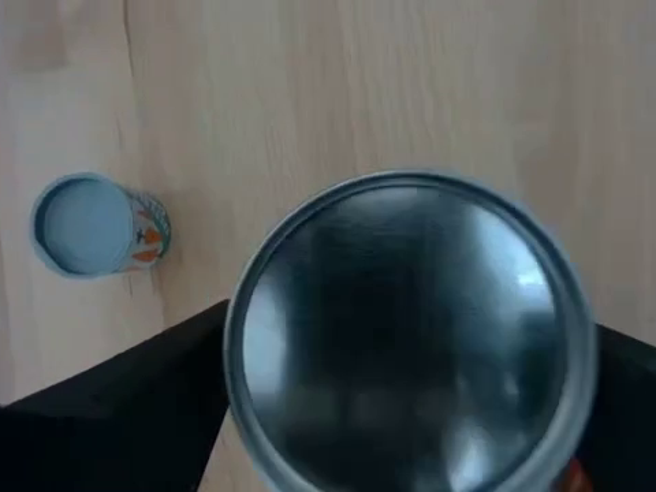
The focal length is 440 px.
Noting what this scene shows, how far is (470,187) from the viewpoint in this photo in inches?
3.33

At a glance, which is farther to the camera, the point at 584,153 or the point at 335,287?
the point at 584,153

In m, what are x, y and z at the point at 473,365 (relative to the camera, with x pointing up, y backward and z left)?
(-0.022, -0.081, -0.027)

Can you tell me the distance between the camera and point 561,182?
0.579ft

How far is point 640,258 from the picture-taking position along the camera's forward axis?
0.174m

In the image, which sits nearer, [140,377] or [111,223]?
[140,377]

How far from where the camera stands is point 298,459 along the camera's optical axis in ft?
0.264

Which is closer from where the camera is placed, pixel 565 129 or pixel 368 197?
pixel 368 197

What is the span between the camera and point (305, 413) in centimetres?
8.2

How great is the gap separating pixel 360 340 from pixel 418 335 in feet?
0.037

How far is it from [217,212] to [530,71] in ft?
0.756

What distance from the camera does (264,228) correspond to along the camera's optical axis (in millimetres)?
330

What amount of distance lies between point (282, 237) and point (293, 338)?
0.020 m

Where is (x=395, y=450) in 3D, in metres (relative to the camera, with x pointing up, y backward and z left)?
(-0.038, -0.080, -0.013)

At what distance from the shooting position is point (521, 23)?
0.178m

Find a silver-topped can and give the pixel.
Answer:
(409, 332)

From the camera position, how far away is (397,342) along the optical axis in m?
0.083

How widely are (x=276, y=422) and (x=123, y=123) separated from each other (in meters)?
0.316
